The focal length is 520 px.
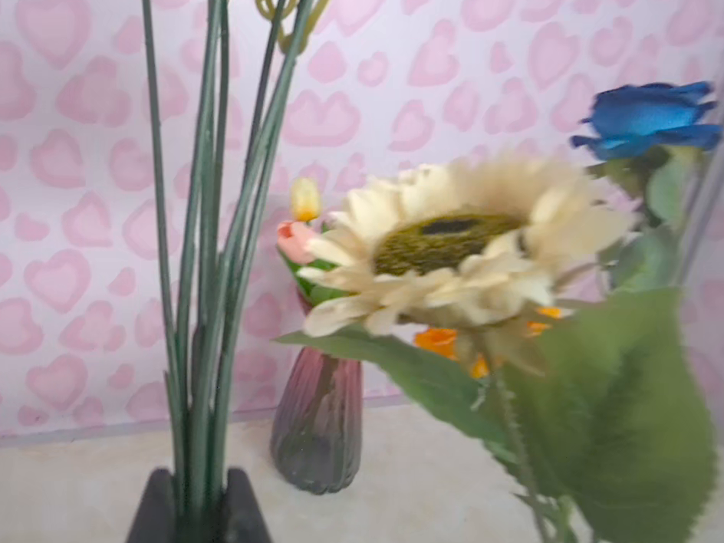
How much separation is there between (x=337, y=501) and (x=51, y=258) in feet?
1.342

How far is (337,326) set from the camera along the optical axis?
0.604ft

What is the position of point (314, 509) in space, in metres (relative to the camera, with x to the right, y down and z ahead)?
(-0.060, 0.241, 0.607)

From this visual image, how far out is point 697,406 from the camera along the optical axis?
0.715 ft

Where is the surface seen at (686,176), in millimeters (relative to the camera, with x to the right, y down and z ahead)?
(182, -57, 380)

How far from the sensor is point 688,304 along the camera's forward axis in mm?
994

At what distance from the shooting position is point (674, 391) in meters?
0.221

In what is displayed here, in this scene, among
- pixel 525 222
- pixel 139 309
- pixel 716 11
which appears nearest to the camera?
pixel 525 222

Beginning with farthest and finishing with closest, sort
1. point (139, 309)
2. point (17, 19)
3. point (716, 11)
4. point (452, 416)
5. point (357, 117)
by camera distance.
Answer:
point (716, 11), point (357, 117), point (139, 309), point (17, 19), point (452, 416)

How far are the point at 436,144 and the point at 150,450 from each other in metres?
0.501

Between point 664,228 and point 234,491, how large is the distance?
0.348 metres

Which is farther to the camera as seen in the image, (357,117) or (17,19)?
(357,117)

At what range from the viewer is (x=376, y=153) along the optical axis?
0.665 m

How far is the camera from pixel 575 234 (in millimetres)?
171

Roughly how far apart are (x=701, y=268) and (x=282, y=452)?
70.3cm

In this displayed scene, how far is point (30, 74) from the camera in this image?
424mm

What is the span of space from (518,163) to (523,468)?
0.114m

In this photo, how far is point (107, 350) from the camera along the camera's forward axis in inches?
23.15

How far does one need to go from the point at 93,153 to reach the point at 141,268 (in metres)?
0.142

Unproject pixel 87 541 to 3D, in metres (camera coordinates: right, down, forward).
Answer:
(-0.268, 0.253, 0.483)

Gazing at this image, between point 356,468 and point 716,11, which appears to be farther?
point 716,11

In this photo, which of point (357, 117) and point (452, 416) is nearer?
point (452, 416)

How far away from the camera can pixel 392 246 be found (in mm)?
199
